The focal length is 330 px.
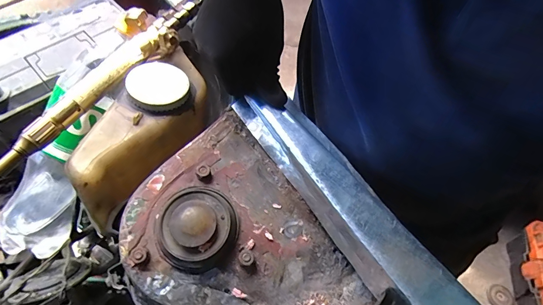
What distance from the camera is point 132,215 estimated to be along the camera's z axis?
317 mm

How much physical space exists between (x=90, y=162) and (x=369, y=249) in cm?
27.5

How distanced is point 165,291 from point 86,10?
1.519ft

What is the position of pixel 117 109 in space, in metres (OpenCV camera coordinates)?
(-0.175, -0.049, 0.372)

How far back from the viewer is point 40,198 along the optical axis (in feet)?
1.541

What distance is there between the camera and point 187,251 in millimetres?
290

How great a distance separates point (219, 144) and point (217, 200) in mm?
75

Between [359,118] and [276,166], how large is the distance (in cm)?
10.2

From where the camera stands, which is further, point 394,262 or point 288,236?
point 288,236

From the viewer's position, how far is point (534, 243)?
1.219m

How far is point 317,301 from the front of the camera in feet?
1.021

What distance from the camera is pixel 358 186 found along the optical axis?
0.316m

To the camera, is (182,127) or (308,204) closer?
(308,204)

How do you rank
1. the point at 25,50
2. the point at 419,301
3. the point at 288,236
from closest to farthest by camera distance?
the point at 419,301 < the point at 288,236 < the point at 25,50

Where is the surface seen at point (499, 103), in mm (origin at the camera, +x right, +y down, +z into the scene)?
(160, -34, 230)

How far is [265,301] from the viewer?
0.304m

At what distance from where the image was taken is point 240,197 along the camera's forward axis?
336mm

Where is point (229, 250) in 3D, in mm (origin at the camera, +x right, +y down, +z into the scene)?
(-40, 93, 311)

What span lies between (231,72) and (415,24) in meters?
0.186

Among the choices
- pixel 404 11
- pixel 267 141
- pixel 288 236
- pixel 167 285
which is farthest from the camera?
pixel 267 141

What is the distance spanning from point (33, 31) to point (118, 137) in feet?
0.930

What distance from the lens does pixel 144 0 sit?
23.29 inches
